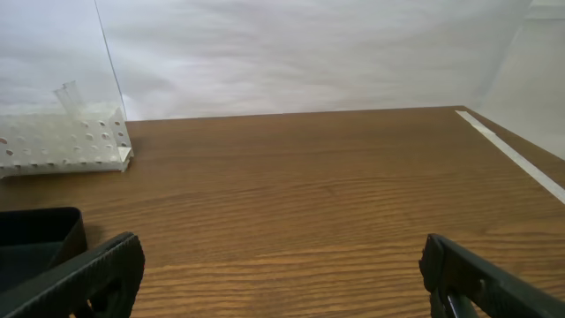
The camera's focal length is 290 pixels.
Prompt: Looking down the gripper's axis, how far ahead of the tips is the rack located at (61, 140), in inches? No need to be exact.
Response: Roughly 12 inches.

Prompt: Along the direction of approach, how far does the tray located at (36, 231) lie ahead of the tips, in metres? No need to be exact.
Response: Still 0.16 metres.

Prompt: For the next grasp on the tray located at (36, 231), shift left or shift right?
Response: Should be left.

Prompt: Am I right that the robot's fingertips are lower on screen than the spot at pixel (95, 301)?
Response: No.

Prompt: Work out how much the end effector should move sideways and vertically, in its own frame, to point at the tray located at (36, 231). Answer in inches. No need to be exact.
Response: Aligning the claw with the tray located at (36, 231) in the gripper frame takes 11 inches to the left and 6 inches down.

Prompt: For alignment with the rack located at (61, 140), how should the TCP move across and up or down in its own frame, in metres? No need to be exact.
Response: Move the gripper 0.32 metres to the left and 0.09 metres down.

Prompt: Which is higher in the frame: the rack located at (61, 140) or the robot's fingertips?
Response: The rack located at (61, 140) is higher in the frame.

